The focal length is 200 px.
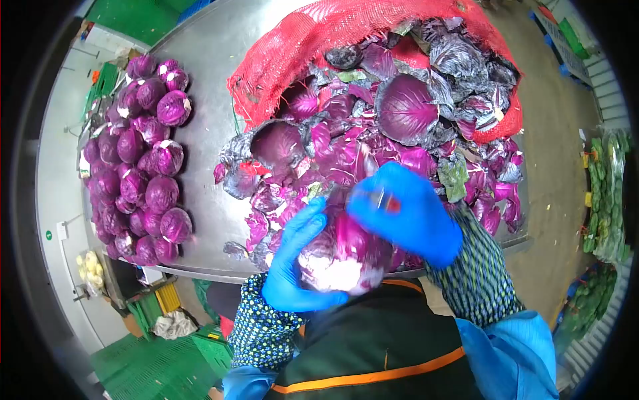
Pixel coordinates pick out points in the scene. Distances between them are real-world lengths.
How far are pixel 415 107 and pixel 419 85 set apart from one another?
49mm

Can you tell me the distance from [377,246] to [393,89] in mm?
306

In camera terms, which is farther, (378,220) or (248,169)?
(248,169)

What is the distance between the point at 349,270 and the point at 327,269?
0.86 inches

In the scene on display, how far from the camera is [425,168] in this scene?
1.166ft

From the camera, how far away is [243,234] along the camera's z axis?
0.51 meters

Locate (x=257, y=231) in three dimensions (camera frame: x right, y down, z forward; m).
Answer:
(-0.179, 0.084, 0.494)

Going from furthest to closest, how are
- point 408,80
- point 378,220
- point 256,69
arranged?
point 256,69 > point 408,80 > point 378,220

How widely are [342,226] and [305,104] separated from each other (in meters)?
0.36

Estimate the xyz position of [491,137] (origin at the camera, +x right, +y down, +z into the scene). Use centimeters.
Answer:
(34.0, -12.5, 30.8)

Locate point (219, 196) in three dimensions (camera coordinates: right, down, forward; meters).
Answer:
(-0.301, -0.004, 0.517)

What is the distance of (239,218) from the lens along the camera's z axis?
508 millimetres

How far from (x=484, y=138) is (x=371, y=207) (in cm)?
33.8

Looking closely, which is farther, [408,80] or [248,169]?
[248,169]

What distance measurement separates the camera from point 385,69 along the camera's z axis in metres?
0.42

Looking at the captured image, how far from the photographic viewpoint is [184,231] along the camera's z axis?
50.0 centimetres

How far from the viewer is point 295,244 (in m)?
0.20

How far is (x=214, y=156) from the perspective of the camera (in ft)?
1.70

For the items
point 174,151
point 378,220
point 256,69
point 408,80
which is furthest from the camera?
point 174,151

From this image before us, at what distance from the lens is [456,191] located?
1.037 feet

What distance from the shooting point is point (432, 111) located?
313 millimetres

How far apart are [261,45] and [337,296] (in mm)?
526
